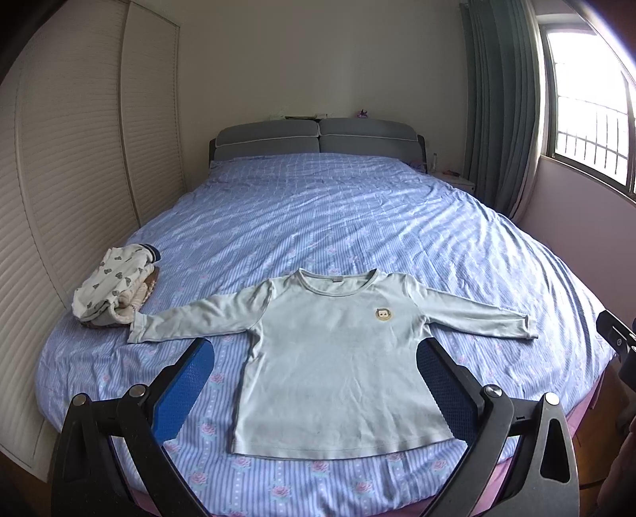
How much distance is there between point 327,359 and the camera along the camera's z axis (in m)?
0.376

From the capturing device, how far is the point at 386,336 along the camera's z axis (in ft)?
1.330

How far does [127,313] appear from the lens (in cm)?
39.6

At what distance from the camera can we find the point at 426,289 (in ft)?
1.656

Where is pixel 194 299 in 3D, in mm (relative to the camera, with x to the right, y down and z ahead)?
(-266, 64, 491)

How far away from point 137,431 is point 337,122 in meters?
2.246

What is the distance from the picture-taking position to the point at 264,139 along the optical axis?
5.903ft

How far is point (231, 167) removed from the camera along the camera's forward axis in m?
1.573

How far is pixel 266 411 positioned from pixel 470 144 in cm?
273.4

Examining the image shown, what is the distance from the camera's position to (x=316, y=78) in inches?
68.86

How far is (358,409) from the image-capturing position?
1.009ft

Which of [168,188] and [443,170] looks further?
[443,170]

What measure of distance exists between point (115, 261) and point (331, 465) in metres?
0.658

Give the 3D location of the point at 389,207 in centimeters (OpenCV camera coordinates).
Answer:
(29.3, -24.6, 90.6)

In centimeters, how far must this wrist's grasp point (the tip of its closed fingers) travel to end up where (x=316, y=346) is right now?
28.3

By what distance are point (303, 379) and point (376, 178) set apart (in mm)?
1360

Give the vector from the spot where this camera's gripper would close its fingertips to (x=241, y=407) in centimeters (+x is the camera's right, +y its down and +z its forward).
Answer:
(-10.6, 16.3, 17.1)

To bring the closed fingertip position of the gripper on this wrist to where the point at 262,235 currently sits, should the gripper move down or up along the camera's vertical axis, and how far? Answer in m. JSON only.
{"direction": "up", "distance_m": 0.139}

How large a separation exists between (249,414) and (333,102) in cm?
238.9

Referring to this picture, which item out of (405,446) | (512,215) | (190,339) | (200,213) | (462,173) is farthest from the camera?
(462,173)

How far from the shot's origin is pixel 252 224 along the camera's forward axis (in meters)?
0.787

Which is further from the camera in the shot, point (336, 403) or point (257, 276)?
point (257, 276)

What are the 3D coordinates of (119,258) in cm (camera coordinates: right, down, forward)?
(-52.1, -3.1, 49.6)

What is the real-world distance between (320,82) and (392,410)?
243.9 cm

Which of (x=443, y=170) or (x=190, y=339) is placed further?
(x=443, y=170)

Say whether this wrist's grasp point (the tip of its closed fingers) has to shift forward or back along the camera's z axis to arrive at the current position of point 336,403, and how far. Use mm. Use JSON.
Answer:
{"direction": "forward", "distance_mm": 185}

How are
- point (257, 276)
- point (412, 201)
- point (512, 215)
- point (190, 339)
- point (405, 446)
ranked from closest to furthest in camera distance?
point (405, 446) < point (190, 339) < point (257, 276) < point (412, 201) < point (512, 215)
